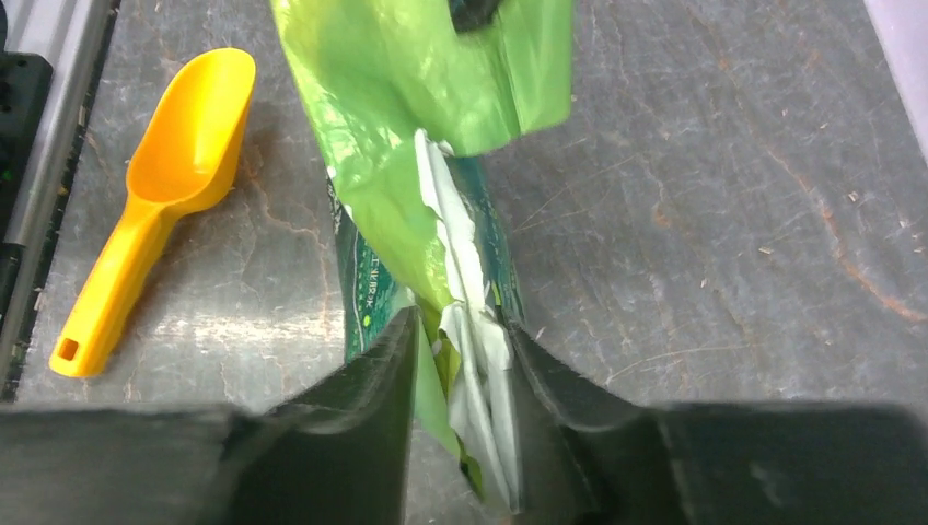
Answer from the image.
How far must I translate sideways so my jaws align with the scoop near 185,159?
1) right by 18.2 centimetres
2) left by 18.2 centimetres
2

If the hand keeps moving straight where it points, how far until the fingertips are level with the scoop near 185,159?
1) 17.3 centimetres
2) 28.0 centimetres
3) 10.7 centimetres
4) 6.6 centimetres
1

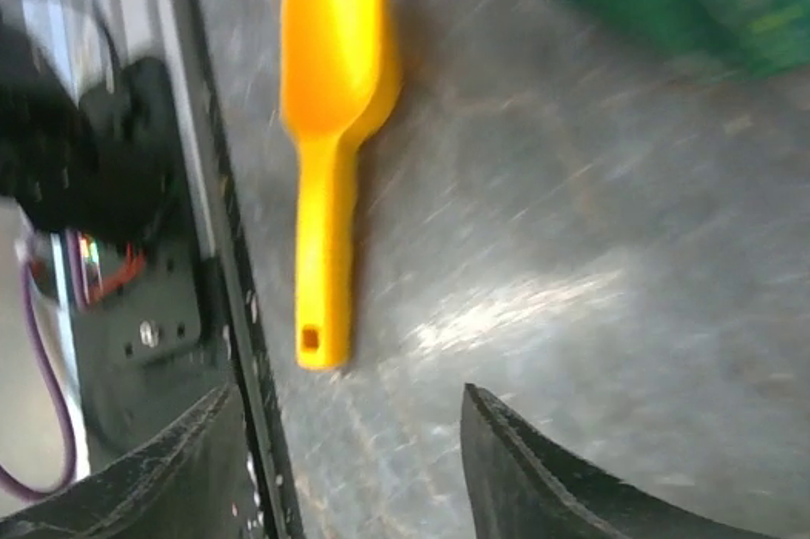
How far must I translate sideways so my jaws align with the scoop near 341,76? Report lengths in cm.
Left by 0.5 centimetres.

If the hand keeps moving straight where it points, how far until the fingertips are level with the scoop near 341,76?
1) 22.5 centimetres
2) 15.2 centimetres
1

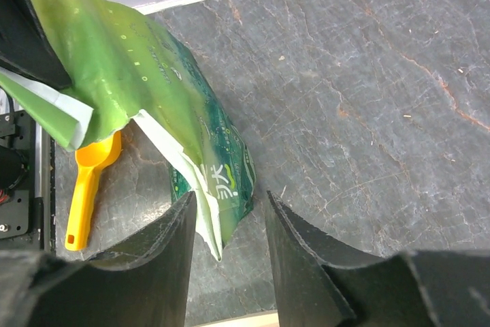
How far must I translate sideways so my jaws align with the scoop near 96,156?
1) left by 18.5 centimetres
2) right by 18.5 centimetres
1

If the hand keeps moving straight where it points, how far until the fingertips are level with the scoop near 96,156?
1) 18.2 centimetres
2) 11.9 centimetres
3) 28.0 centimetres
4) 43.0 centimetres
1

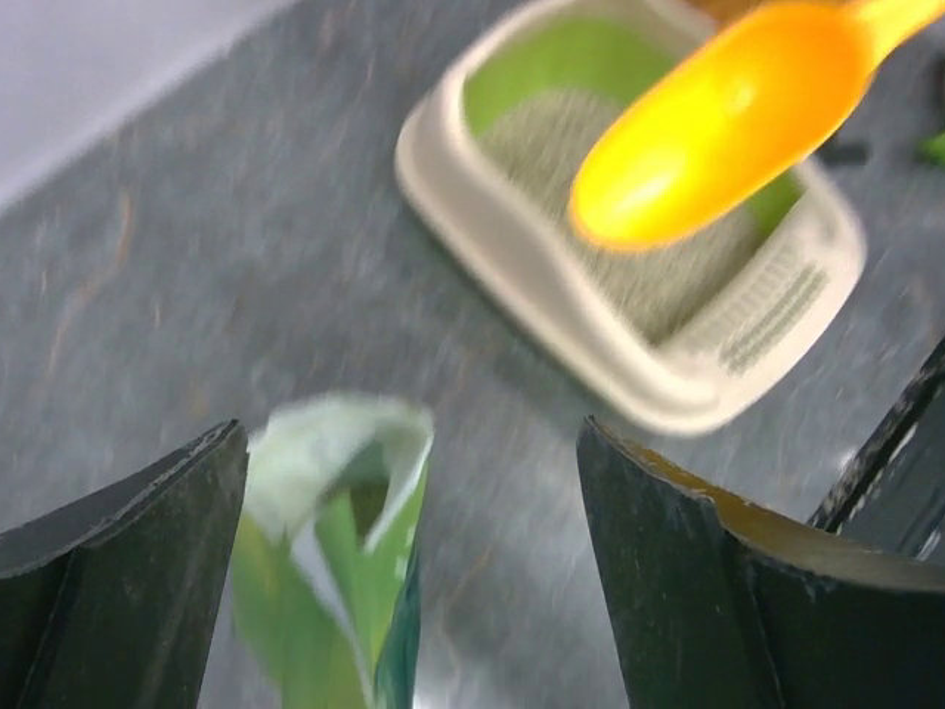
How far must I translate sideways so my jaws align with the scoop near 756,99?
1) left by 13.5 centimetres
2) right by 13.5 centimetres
2

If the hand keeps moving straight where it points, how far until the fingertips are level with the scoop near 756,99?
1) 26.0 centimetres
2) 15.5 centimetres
2

